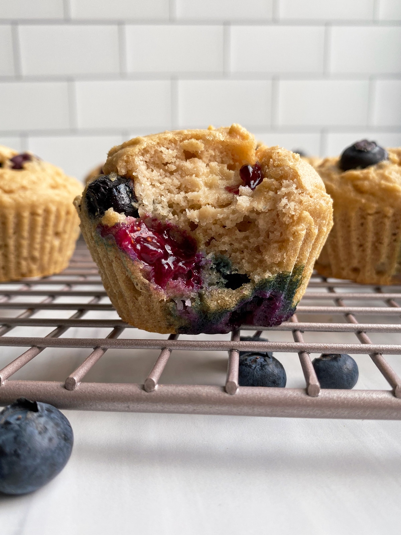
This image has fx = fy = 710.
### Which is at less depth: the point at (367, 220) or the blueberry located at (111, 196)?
the blueberry located at (111, 196)

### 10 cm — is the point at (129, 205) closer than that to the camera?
no

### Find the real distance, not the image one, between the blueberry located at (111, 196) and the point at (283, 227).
about 4.9 cm

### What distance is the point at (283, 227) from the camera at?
about 20.0 cm

